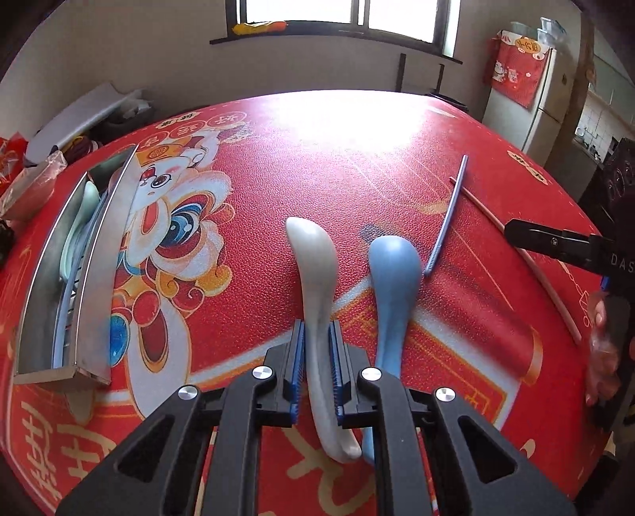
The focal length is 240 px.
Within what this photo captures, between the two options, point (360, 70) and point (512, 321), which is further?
point (360, 70)

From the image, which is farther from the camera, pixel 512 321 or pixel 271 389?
pixel 512 321

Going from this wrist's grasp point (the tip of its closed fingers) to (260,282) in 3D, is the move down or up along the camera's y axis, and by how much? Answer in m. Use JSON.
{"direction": "up", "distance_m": 0.023}

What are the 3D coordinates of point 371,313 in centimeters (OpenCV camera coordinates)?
(3.3, 2.9, 14.0)

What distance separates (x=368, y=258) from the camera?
0.519 ft

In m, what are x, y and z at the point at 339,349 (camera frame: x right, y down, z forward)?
(0.010, 0.035, 0.096)

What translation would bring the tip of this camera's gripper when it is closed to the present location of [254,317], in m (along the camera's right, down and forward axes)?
(-0.035, -0.004, 0.006)

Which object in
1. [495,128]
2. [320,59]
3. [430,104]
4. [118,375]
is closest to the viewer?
[118,375]

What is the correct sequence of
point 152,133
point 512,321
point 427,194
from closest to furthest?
1. point 512,321
2. point 427,194
3. point 152,133

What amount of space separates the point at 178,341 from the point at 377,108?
0.483 metres

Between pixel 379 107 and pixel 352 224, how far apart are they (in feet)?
1.200

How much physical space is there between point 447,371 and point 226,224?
0.612 ft

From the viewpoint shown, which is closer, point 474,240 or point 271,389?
point 271,389

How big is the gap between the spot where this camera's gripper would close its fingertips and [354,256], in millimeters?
60

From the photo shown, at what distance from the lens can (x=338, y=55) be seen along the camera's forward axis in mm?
923

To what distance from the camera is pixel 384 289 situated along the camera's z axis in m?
0.135

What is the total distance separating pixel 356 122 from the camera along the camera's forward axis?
13.01 inches

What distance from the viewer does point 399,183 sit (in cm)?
22.5

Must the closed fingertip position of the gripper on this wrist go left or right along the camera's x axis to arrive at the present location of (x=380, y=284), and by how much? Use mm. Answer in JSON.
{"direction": "right", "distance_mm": 37}

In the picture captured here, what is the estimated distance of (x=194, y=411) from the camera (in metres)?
0.058

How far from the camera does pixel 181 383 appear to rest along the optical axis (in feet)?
0.358

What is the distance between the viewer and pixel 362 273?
0.516ft

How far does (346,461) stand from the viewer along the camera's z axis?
8.3 centimetres

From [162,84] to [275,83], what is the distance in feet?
1.861

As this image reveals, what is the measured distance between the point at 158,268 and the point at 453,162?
0.353m

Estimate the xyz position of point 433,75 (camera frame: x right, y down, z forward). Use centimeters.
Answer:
(76.8, -123.0, 109.4)

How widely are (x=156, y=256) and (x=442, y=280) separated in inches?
8.43
